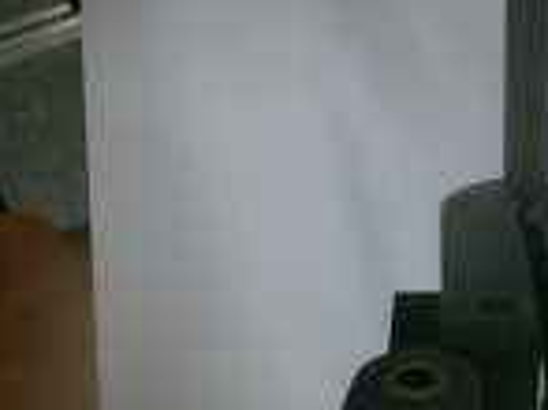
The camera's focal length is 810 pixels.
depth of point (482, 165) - 22.4 cm
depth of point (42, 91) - 133.9 cm
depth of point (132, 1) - 30.7 cm
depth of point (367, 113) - 24.7 cm
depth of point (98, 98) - 28.5 cm
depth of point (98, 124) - 27.8 cm
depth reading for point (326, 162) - 24.2 cm
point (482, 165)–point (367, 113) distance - 4.2 cm
